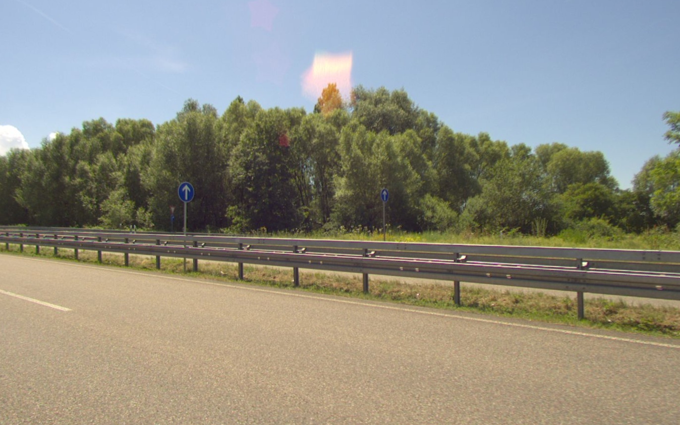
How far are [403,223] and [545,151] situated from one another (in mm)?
48679

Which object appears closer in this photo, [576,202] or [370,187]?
[370,187]

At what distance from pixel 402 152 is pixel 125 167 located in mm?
34687

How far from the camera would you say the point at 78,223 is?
57335 mm

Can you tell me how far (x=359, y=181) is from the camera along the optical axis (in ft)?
146

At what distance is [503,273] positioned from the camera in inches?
330

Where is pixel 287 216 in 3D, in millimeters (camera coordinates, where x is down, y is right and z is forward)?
(340, -4639, 42813)

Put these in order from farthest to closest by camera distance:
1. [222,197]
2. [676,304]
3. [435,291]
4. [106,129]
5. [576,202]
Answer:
[106,129] → [576,202] → [222,197] → [435,291] → [676,304]

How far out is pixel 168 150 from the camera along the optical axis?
47.0 metres

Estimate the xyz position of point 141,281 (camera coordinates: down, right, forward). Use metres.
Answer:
(1.60, -4.75, 11.47)

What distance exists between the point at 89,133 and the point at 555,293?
69477 mm

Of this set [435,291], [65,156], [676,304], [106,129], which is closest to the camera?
[676,304]

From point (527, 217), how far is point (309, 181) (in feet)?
79.8

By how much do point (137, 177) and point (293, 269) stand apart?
4775 centimetres

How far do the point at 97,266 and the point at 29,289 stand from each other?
5720 mm

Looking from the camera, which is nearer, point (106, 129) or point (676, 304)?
point (676, 304)

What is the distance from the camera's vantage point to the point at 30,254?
66.4 ft

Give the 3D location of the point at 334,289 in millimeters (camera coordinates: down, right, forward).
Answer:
(1610, -135, 10675)

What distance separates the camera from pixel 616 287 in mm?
7348

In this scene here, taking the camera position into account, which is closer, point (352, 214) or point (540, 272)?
point (540, 272)

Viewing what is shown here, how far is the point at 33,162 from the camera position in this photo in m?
60.2

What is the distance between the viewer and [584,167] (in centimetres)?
7593

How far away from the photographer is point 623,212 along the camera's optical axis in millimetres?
53579
